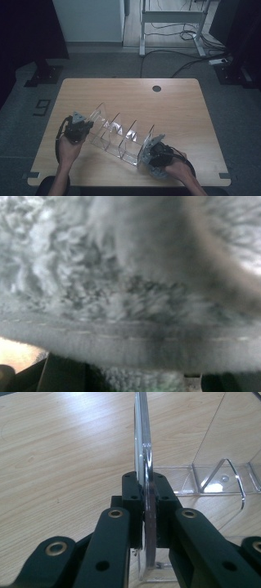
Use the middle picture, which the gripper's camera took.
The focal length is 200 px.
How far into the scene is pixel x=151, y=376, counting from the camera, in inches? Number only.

2.5

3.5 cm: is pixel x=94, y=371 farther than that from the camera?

Yes

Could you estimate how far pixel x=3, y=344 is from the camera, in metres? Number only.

0.113

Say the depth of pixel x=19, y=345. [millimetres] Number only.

110

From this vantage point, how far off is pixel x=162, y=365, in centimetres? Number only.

6.0

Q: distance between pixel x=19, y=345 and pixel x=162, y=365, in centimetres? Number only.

9.0

